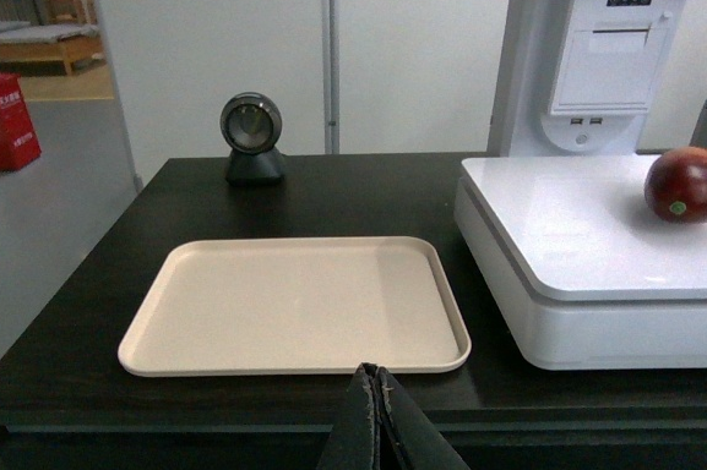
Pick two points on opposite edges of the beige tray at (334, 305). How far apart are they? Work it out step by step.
Physical size ≈ 30.0 cm
Edge pixels: (140, 309), (455, 303)
Size in pixels = √((455 − 140)² + (309 − 303)²) = 315 px
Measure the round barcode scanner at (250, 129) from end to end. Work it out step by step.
Physical size ≈ 13.3 cm
Edge pixels: (249, 92), (254, 185)
Size in pixels = √((254 − 249)² + (185 − 92)²) = 93 px
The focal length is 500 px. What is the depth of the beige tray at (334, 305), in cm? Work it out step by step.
Distance = focal length × physical size / size in pixels = 500 × 30.0 / 315 = 47.6 cm
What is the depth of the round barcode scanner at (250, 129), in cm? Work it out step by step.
Distance = focal length × physical size / size in pixels = 500 × 13.3 / 93 = 71.5 cm
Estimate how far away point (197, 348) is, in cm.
43.8
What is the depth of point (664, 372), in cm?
39.4
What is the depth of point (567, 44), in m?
0.55
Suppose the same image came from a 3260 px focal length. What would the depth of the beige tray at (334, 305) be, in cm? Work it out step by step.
Distance = focal length × physical size / size in pixels = 3260 × 30.0 / 315 = 310.5 cm
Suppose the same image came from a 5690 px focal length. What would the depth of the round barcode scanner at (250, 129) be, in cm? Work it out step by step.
Distance = focal length × physical size / size in pixels = 5690 × 13.3 / 93 = 813.7 cm
